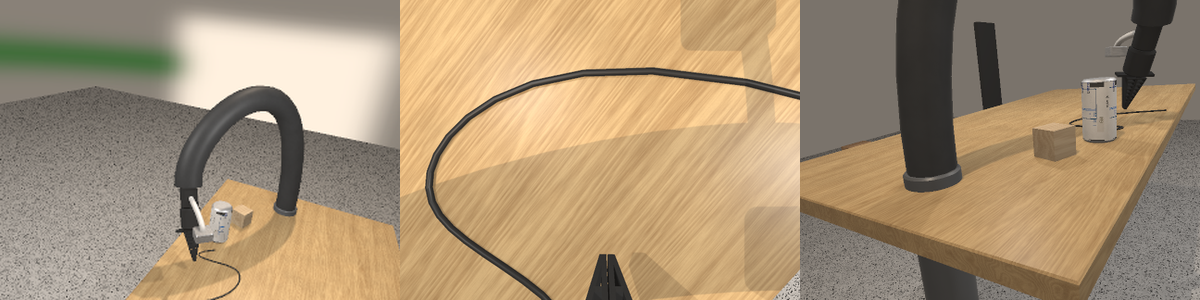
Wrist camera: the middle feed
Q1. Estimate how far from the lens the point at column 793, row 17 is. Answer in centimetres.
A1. Around 14.5 cm.

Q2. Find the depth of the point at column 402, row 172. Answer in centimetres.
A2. 16.6 cm or so.

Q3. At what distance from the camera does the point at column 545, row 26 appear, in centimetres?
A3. Looks like 15.7 cm.

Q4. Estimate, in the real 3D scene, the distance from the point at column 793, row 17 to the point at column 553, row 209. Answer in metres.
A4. Looks like 0.195 m.

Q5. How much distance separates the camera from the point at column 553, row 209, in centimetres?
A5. Approximately 15.8 cm.

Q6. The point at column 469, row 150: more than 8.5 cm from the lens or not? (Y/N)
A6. Y.

